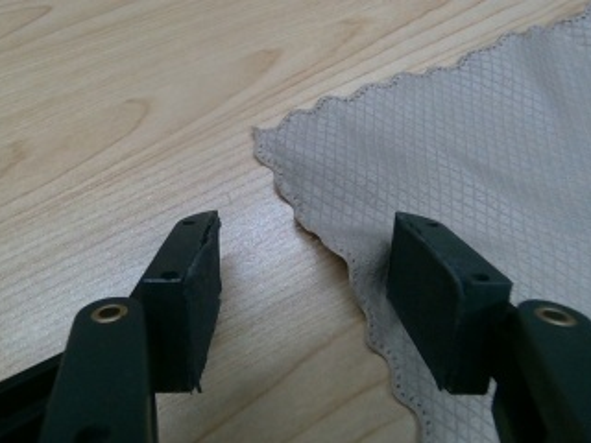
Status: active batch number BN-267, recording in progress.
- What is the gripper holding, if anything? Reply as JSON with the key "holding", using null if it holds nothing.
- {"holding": null}
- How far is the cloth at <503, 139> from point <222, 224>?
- ~9.5 cm
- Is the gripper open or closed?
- The gripper is open, with a clear gap between its two fingers.
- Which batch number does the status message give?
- BN-267
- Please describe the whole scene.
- Two black gripper fingers reach in from the bottom of the view over a light wood-grain surface. A grey cloth with a scalloped, stitched edge and a fine crisscross pattern lies across the right side, with one corner pointing left.
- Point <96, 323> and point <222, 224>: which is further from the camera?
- point <222, 224>
